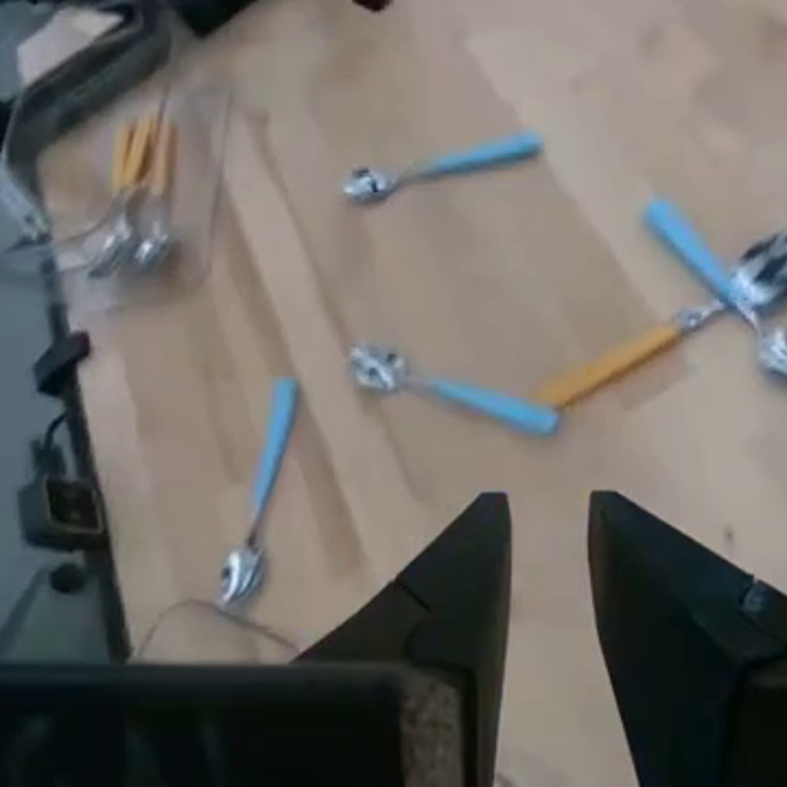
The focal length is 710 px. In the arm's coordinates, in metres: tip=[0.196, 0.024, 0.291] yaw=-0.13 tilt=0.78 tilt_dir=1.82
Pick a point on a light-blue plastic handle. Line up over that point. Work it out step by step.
Light-blue plastic handle: pixel (521, 414)
Spot straight below the gripper: (691, 618)
Gap right in the image ≈ -0.091 m
Gap up in the image ≈ 0.125 m
Image right, in the arm's axes = (cos(yaw), sin(yaw)) = (cos(-0.13), sin(-0.13)) = (0.992, -0.130)
Image up, in the arm's axes = (-sin(yaw), cos(yaw)) = (0.130, 0.992)
Move = gap right × image right + gap up × image up = -0.091 × (0.992, -0.130) + 0.125 × (0.130, 0.992) = (-0.074, 0.136) m
Target = tip + move = (0.196, 0.024) + (-0.074, 0.136) = (0.122, 0.160) m
Length of the move = √((-0.074)² + 0.136²) = 0.155 m
Lined up already (within 0.02 m)? 0.155 ≥ 0.02, so no
